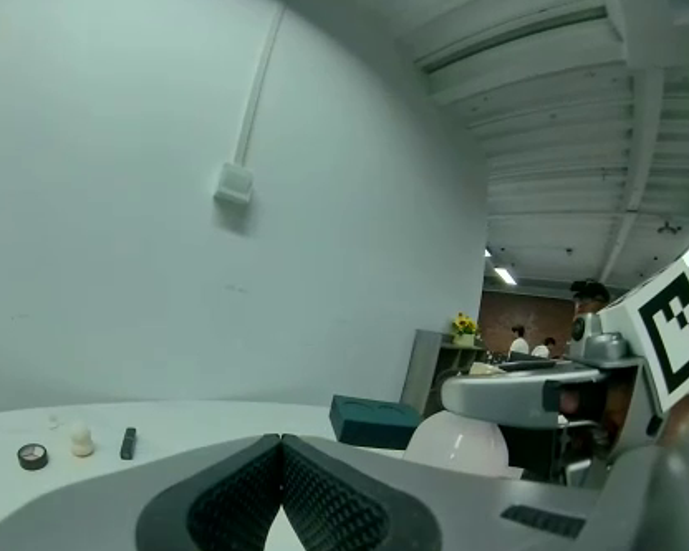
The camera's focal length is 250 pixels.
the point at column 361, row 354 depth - 984 mm
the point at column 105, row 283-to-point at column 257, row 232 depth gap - 275 mm
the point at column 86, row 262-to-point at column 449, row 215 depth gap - 1168 mm
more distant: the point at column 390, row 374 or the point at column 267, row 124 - the point at column 390, row 374
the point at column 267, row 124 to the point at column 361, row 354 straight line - 879 mm
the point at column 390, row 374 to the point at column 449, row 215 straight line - 995 mm
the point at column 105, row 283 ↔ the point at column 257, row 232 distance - 411 mm
